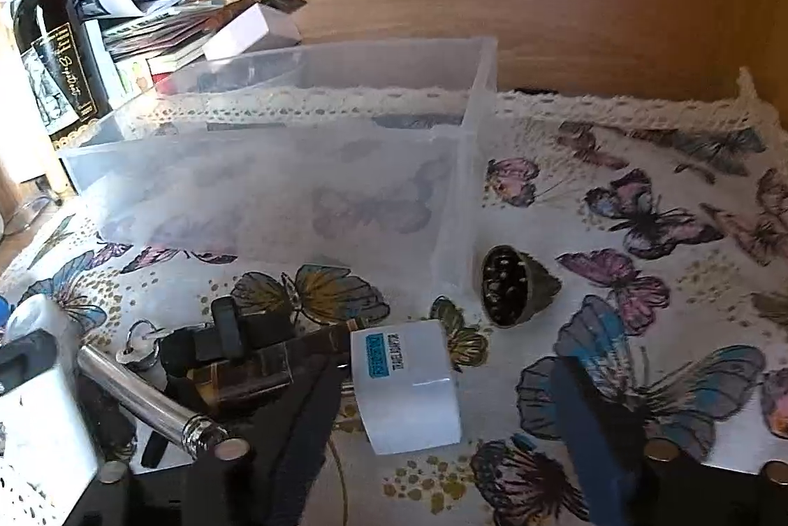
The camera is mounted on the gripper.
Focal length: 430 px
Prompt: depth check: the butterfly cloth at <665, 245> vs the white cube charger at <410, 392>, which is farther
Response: the butterfly cloth

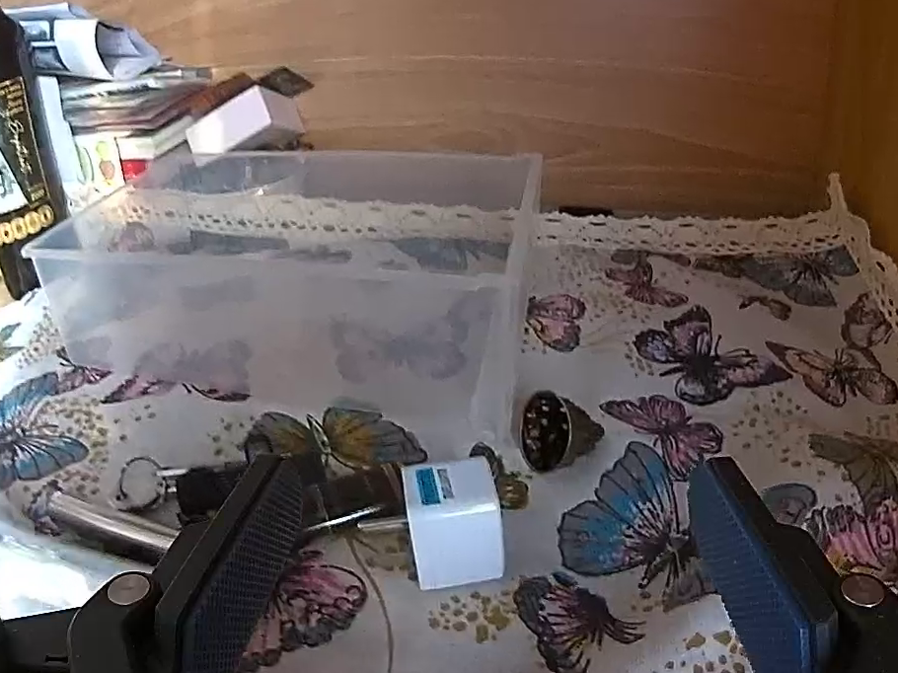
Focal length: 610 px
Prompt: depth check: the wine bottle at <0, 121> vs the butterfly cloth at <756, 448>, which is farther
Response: the wine bottle

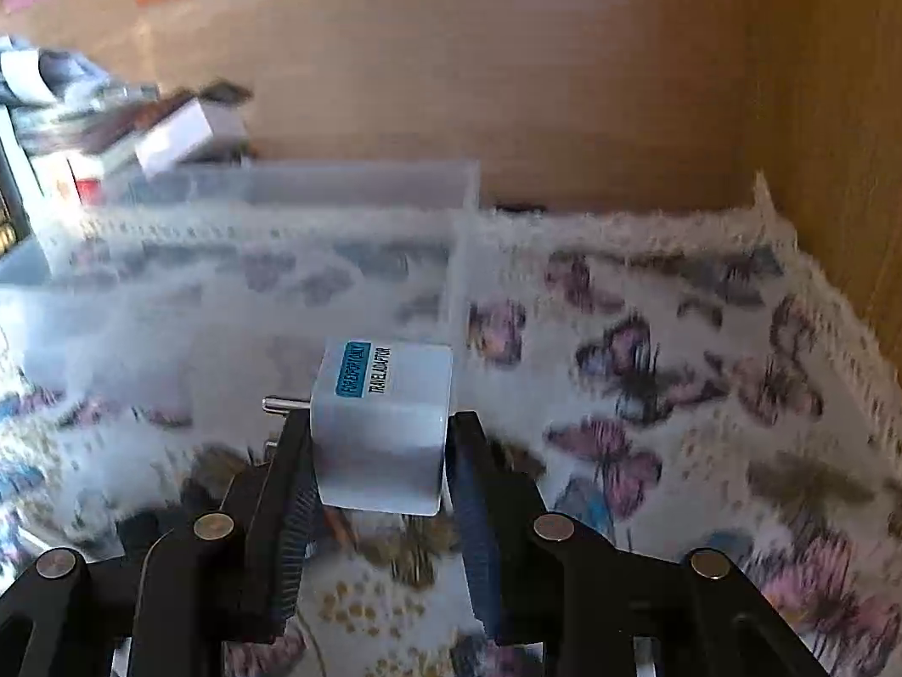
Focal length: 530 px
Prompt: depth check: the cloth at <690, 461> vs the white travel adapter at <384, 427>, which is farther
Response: the cloth

